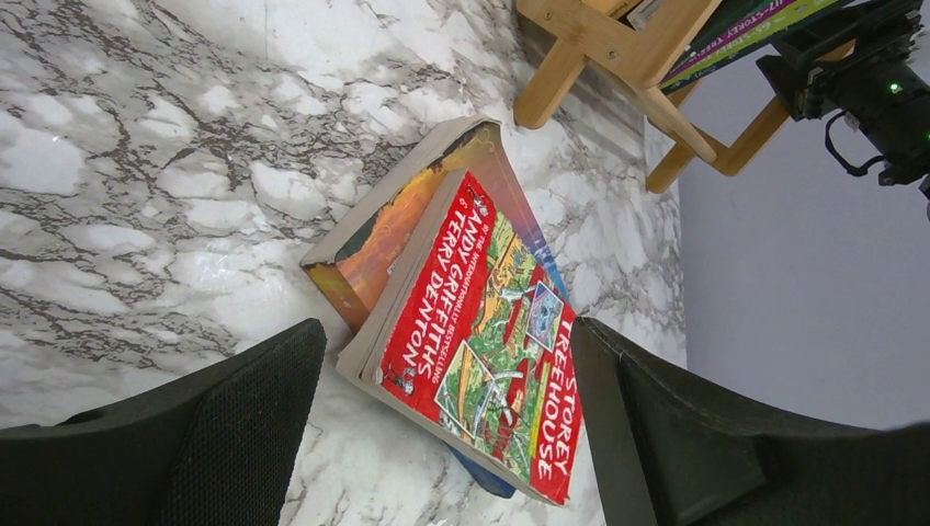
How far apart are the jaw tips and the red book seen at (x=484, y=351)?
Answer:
About 12.4 cm.
